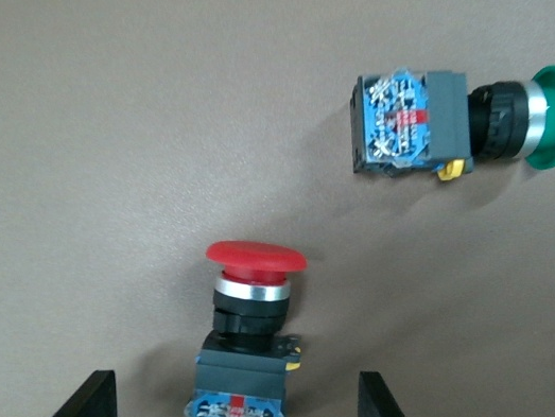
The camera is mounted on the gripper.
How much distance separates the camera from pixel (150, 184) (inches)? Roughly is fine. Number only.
7
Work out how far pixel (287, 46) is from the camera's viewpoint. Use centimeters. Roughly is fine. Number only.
18
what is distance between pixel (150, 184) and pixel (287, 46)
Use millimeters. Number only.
85
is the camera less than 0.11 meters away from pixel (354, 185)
nope
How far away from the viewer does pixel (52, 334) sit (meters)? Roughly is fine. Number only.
0.17
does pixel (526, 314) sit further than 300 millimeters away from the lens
nope
